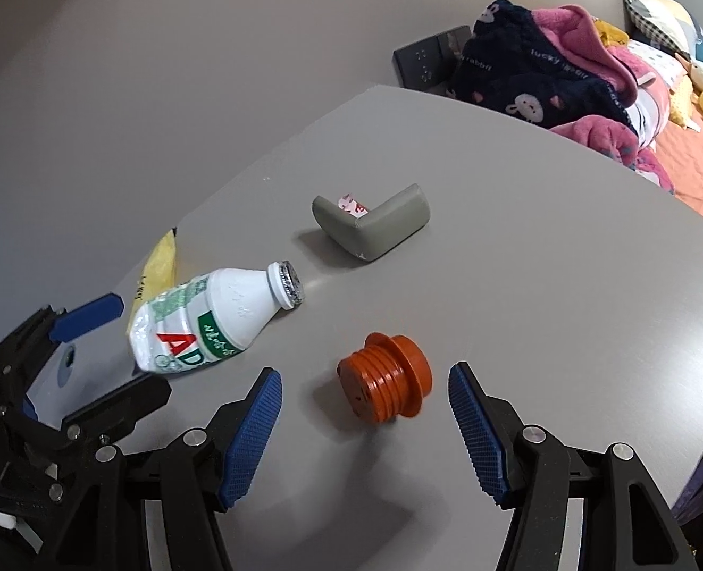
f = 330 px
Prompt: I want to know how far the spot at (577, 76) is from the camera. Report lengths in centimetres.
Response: roughly 28 centimetres

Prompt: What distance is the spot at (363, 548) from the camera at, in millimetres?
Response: roughly 125 millimetres

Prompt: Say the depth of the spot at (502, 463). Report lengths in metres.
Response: roughly 0.06 metres

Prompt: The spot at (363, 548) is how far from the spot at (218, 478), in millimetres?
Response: roughly 112 millimetres

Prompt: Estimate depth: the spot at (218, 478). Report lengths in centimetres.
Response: roughly 6 centimetres

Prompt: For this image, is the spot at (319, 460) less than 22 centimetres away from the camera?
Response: yes

